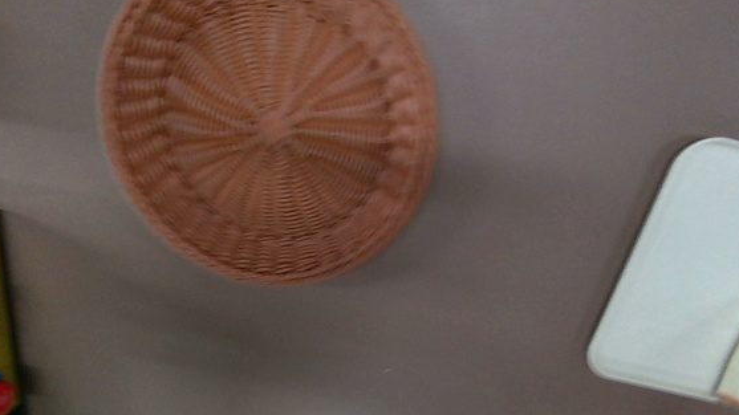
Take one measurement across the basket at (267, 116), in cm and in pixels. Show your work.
True span ~ 29.3 cm
Opposite edges: (100, 117), (438, 117)
Span in pixels = 438 - 100 = 338 px
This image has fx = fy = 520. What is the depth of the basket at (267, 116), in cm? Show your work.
Distance = focal length * true span / span in pixels = 520 * 29.3 / 338 = 45.1 cm
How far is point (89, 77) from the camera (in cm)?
49.0
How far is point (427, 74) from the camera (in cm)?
41.7
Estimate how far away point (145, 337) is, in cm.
60.6
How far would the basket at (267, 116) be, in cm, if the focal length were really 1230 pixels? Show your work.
Distance = focal length * true span / span in pixels = 1230 * 29.3 / 338 = 106.6 cm
